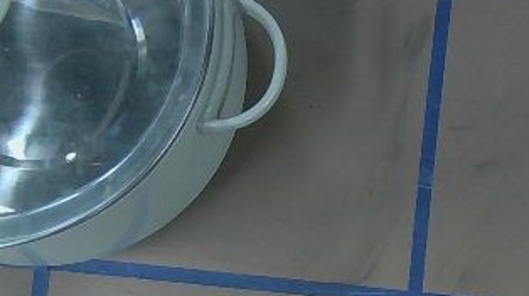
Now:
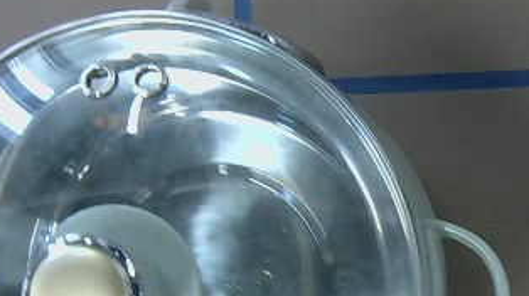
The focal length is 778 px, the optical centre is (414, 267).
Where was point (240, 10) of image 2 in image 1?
out of view
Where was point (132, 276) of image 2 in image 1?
out of view
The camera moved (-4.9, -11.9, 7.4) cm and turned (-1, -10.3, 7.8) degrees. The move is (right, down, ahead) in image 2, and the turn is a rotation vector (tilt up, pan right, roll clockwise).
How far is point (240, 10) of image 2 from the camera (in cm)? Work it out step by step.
Match in image 1: out of view, so can't triangulate
Depth ≈ 46.2 cm
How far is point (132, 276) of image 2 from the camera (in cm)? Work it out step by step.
Match in image 1: out of view, so can't triangulate
Depth ≈ 27.6 cm
